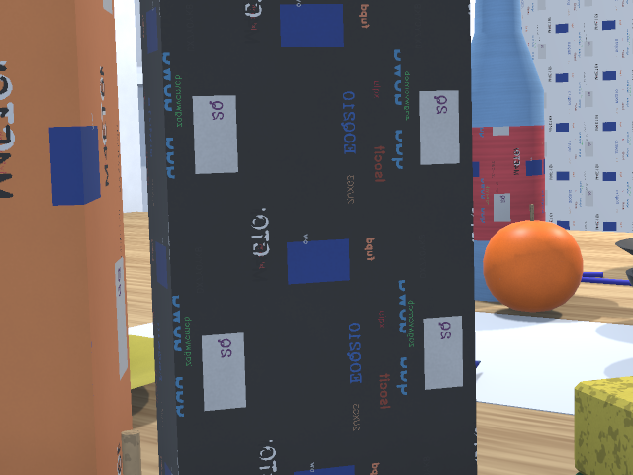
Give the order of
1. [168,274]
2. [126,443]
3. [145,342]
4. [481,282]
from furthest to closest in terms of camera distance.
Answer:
[481,282] > [145,342] > [168,274] > [126,443]

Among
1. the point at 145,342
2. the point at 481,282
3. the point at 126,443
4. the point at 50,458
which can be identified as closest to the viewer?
the point at 126,443

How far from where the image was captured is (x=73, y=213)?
1.153ft

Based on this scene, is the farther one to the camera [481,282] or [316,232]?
[481,282]

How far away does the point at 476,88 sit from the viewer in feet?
2.605

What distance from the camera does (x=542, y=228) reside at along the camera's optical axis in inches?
28.96

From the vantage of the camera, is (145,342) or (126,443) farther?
(145,342)

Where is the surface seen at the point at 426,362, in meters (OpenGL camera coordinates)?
(0.032, -0.036, -0.348)

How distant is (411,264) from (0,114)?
125 millimetres

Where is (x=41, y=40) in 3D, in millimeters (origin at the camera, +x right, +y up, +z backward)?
(-79, 56, -346)

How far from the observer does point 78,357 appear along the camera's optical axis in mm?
356

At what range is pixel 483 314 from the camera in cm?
75.0

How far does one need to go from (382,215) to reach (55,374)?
107 millimetres

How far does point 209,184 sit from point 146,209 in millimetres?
1685

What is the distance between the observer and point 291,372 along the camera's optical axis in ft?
1.105

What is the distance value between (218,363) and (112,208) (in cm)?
10.1

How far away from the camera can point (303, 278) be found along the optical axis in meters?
0.335

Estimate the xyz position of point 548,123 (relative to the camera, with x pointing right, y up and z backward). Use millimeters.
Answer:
(814, 401, -4257)

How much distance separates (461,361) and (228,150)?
0.092m

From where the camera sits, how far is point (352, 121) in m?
0.335

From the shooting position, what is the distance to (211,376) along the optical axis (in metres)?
0.330
